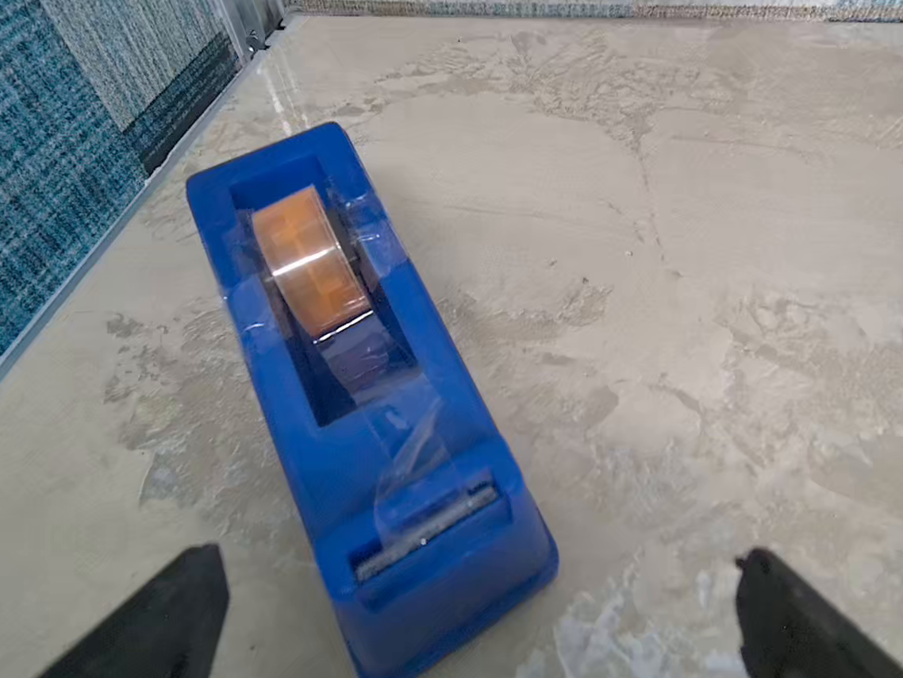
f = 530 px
Does the blue tape dispenser measure less than 10 cm from side to side? Answer: Yep.
Work out how far the blue tape dispenser is from the camera's viewpoint. Use centimeters. Answer: Roughly 14.4 cm.
Please, the length of the blue tape dispenser? Use centimeters. Answer: Roughly 15.9 cm.
